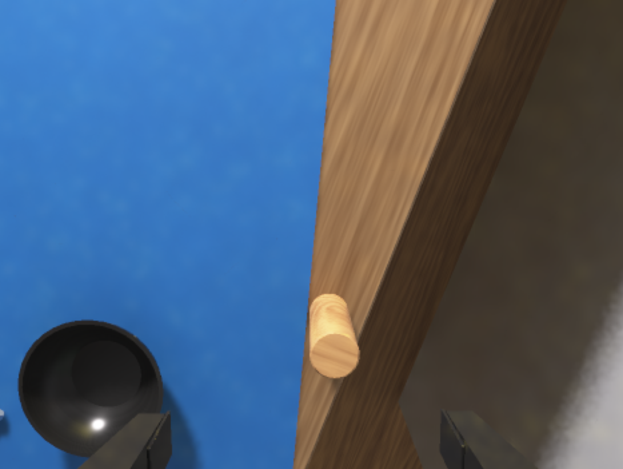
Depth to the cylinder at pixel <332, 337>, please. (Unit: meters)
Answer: approximately 0.298 meters
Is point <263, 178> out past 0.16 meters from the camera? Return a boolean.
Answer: true
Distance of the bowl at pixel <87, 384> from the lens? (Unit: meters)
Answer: approximately 0.387 meters
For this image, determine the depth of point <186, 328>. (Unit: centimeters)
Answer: approximately 38.6 centimeters
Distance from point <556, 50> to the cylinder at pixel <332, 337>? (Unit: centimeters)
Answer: approximately 112.3 centimeters
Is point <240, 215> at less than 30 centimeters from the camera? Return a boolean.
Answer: false
